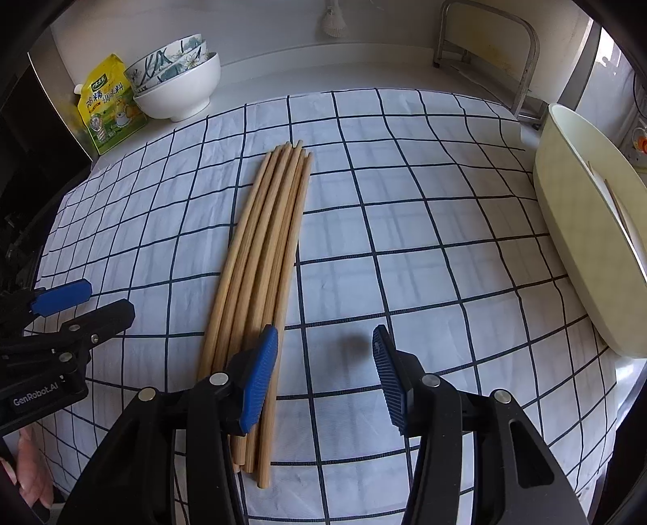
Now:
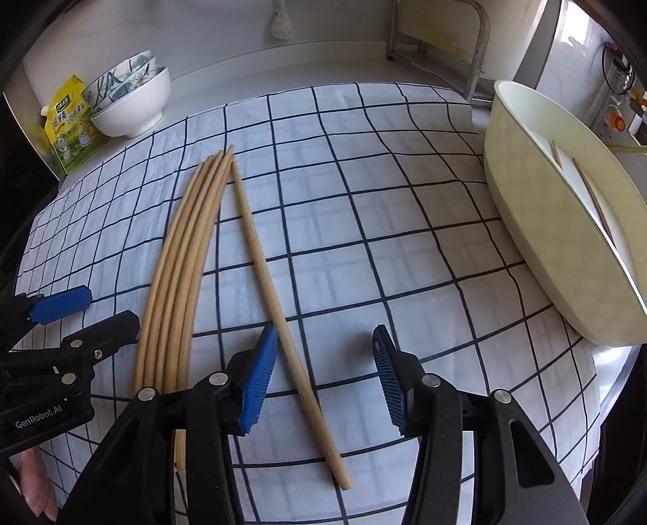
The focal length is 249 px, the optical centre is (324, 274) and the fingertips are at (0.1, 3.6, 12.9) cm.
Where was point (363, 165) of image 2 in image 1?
[433, 173]
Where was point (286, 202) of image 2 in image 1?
[365, 201]
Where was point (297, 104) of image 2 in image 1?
[363, 104]
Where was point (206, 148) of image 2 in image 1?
[270, 138]
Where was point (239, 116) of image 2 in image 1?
[304, 109]
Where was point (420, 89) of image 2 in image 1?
[475, 102]
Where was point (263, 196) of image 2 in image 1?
[340, 193]
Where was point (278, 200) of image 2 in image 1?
[357, 198]
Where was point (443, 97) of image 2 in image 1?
[496, 112]
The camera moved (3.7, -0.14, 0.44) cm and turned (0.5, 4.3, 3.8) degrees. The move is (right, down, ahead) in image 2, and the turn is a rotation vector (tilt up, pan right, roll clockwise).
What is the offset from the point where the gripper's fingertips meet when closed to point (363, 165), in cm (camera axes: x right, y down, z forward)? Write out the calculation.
Match in image 1: (433, 173)
Lens distortion: too large to triangulate
Depth ≈ 16.9 cm
Right of the camera ≈ 2.9 cm
Down from the camera ≈ -8.0 cm
Offset = (right, down, depth) - fingertips = (2.9, -8.0, 16.9) - (0.1, 3.6, 12.9) = (2.8, -11.6, 4.0) cm
Between the fingers? no
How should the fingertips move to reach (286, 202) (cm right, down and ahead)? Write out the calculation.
Match in image 1: (365, 201)
Lens distortion: small
With the camera's turn undone = (365, 201) rotated by (-0.5, -4.3, -3.8) degrees = (341, 202)
Shift in x = 341 - 286 = 55 px
Pixels from centre = 341 - 324 = 17 px
Depth = (focal length × move right - pixels from centre × move ahead) / shift = (249 × 3.7 - 17 × 0.44) / 55 = (921.3 - 7.48) / 55 = 913.82 / 55 = 16.6 cm
Right of the camera ≈ -2.6 cm
Down from the camera ≈ -5.0 cm
Offset = (right, down, depth) - fingertips = (-2.6, -5.0, 16.6) - (0.1, 3.6, 12.9) = (-2.7, -8.6, 3.7) cm
Between the fingers? no
